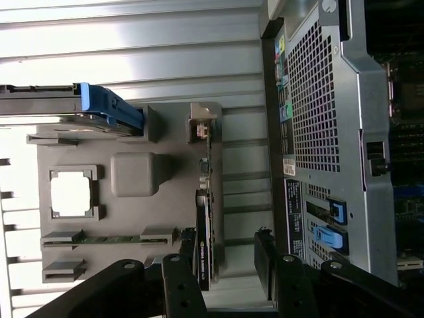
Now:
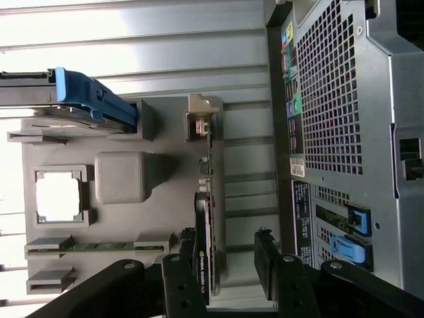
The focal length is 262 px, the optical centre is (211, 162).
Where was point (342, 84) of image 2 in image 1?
[324, 94]
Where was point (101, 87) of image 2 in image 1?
[115, 96]
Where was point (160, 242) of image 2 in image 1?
[164, 235]
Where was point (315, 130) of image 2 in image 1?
[303, 133]
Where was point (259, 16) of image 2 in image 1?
[254, 28]
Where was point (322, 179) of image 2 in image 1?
[309, 177]
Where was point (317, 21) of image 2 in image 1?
[304, 38]
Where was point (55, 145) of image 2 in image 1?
[67, 147]
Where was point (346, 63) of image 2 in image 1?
[326, 76]
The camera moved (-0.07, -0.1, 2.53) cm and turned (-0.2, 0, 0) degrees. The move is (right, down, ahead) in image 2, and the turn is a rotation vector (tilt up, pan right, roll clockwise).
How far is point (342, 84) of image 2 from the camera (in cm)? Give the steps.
Same point in image 1: (324, 94)
Lens distortion: small
Corrected for the turn = (324, 94) rotated by (0.2, 0, 0) degrees = (324, 93)
Shift in x = 324 − 342 = -18 px
Pixels from centre = 324 − 211 = 113 px
Depth = (focal length × move right − pixels from centre × move ahead) / shift = (262 × (-0.07) − 113 × 2.53) / (-18) = (-18.34 − 285.89) / (-18) = -304.23 / (-18) = 16.9 cm
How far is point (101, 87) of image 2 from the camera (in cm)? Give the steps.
Same point in image 1: (115, 96)
Lens distortion: small
Corrected for the turn = (115, 96) rotated by (0.2, 0, 0) degrees = (115, 95)
Shift in x = 115 − 101 = 14 px
Pixels from centre = 115 − 211 = -96 px
Depth = (focal length × move right − pixels from centre × move ahead) / shift = (262 × (-0.07) − (-96) × 2.53) / 14 = (-18.34 − (-242.88)) / 14 = 224.54 / 14 = 16.0 cm
